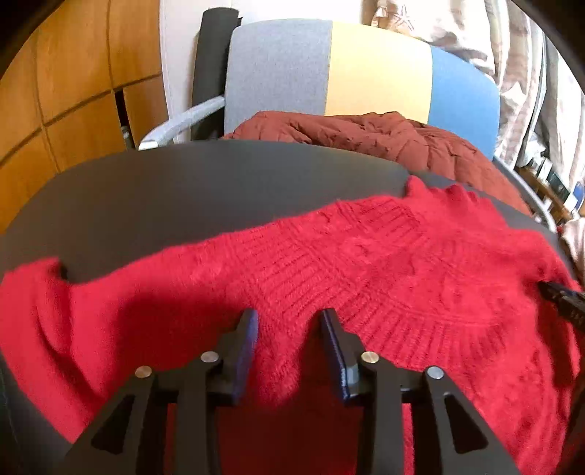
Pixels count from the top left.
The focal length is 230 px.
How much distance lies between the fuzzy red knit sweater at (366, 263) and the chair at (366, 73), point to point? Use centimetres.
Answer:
77.5 centimetres
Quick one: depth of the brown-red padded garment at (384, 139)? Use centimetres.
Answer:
42.3 centimetres
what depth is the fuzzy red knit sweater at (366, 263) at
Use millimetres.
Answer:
145 millimetres
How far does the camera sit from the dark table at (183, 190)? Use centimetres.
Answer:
22.3 centimetres
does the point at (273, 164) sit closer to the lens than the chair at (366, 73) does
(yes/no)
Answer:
yes
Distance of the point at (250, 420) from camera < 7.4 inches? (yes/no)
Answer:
yes
